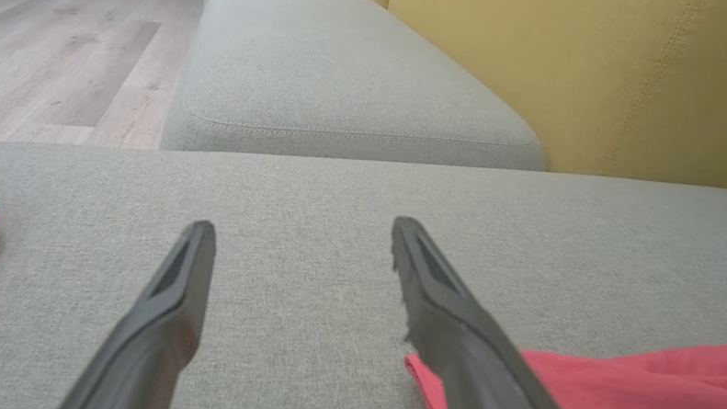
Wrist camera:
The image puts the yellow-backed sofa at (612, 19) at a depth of 661 mm.
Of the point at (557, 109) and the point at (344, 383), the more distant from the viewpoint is the point at (557, 109).
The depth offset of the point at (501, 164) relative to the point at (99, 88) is -664 mm.
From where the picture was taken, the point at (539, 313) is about 295 mm away.
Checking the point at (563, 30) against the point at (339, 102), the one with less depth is the point at (339, 102).
